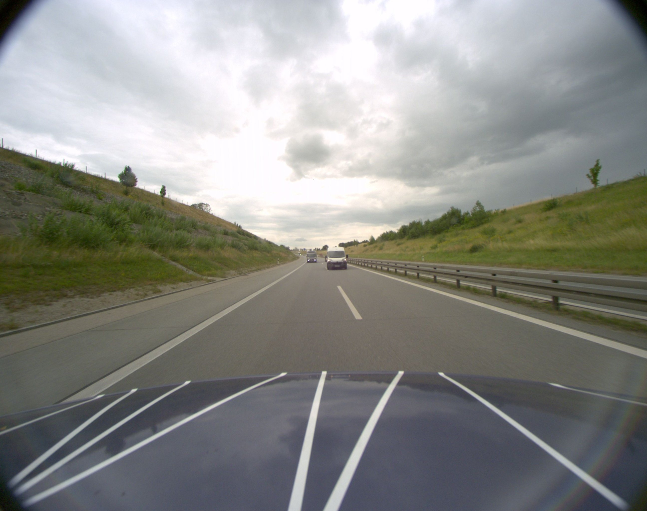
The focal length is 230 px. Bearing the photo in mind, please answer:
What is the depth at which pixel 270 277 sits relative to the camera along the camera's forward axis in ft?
59.1

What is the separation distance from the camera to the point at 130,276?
11.3 m

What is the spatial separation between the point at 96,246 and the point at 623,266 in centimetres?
3301

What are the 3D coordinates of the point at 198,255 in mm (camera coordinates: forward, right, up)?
(20684, -11542, 270)

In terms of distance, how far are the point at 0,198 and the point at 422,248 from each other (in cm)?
5877

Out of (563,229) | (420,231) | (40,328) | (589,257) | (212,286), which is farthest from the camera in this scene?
(420,231)

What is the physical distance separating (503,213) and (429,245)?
53.1 feet

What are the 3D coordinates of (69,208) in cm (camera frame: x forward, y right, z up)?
(1701, -1912, 366)

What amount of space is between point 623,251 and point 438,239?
3888 centimetres

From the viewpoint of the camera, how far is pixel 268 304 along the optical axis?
26.3 ft

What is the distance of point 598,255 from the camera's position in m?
18.3

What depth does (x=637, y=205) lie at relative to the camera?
23750 mm

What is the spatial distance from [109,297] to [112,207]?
57.7 ft

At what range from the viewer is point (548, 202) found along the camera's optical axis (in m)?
41.7

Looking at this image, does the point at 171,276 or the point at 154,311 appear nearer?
the point at 154,311

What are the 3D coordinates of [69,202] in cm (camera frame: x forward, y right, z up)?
(1747, -1965, 424)

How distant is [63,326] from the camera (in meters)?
5.99

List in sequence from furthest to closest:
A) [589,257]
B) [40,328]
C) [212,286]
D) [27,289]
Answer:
[589,257] > [212,286] > [27,289] > [40,328]

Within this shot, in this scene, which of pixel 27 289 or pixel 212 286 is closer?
pixel 27 289

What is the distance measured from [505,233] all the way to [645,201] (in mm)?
13217

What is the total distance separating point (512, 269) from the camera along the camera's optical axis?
22151 mm

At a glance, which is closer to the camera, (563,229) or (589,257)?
(589,257)

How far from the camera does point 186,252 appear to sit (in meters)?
19.6
